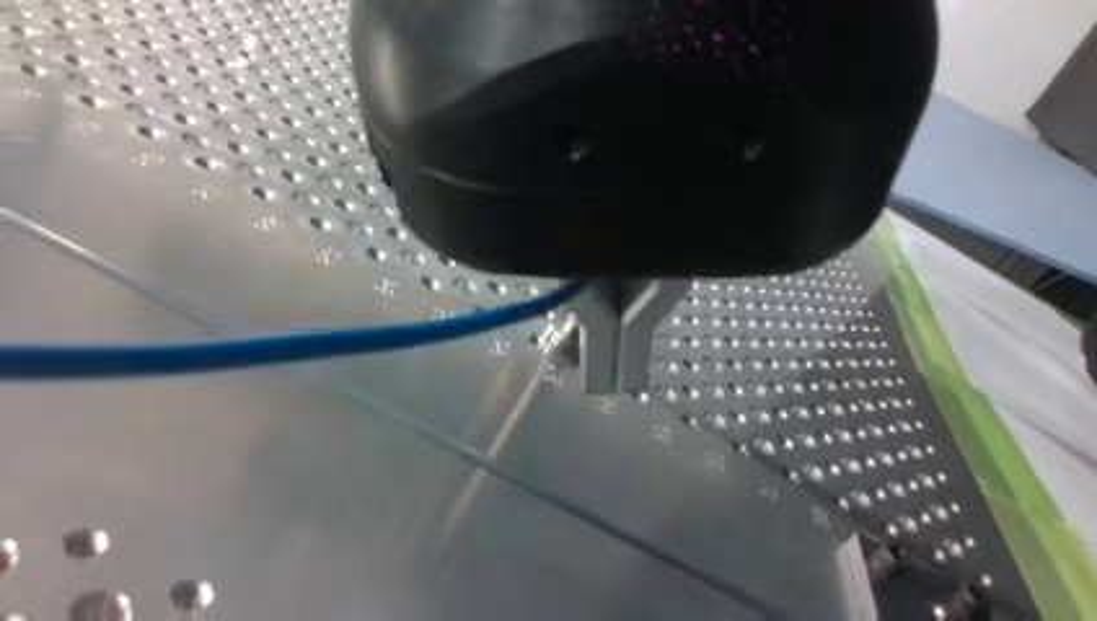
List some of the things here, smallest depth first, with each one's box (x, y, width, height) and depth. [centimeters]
silver metal bolt: [0, 538, 18, 36], 12.8 cm
silver metal bolt: [62, 528, 47, 31], 13.6 cm
silver metal bolt: [171, 580, 44, 31], 13.8 cm
green tape: [872, 217, 225, 404], 31.8 cm

